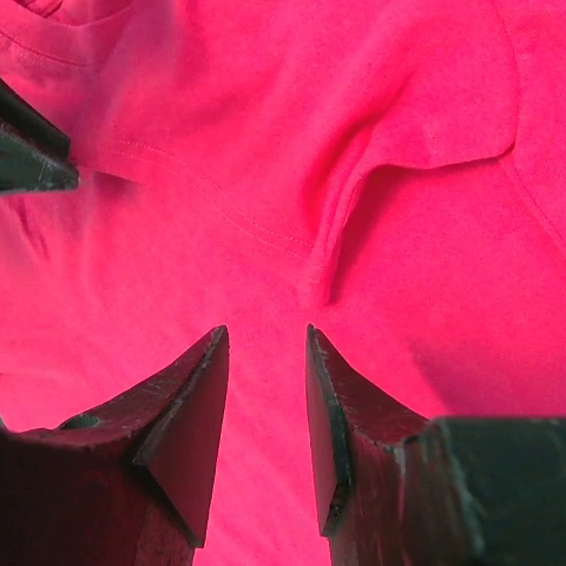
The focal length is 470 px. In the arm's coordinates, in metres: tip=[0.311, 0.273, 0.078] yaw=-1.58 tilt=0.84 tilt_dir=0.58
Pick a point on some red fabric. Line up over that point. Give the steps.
Red fabric: at (412, 177)
Spot straight below the gripper: (343, 299)
Gap right in the image ≈ 0.028 m
Gap up in the image ≈ 0.051 m
Image right, in the arm's axes = (cos(yaw), sin(yaw)) = (cos(-1.58), sin(-1.58)) = (-0.009, -1.000)
Image up, in the arm's axes = (-sin(yaw), cos(yaw)) = (1.000, -0.009)
Move = gap right × image right + gap up × image up = 0.028 × (-0.009, -1.000) + 0.051 × (1.000, -0.009) = (0.051, -0.028) m
Target = tip + move = (0.311, 0.273) + (0.051, -0.028) = (0.362, 0.245) m
Length of the move = √(0.051² + (-0.028)²) = 0.058 m
Already lined up (within 0.02 m)? 0.058 ≥ 0.02, so no
